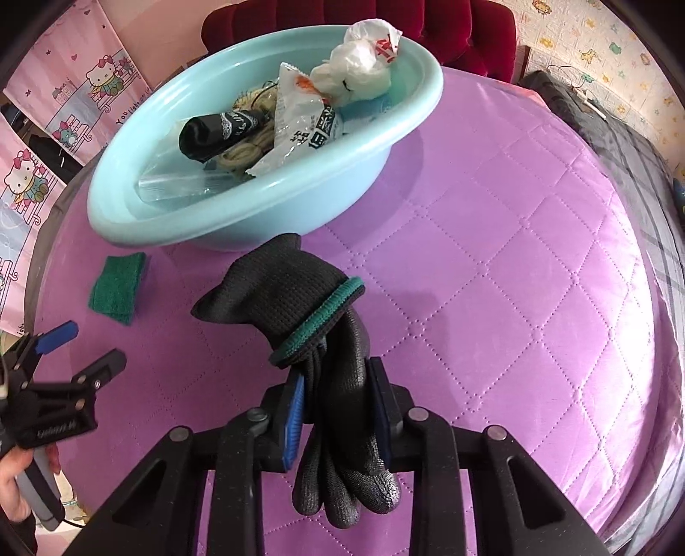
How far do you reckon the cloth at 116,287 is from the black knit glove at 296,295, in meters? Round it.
0.22 m
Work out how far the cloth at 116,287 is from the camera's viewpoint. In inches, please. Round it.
7 in
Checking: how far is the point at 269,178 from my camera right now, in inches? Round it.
3 in
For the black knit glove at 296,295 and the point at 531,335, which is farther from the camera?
The point at 531,335
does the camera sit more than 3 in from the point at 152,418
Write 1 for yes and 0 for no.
1
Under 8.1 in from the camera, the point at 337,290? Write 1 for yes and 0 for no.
1
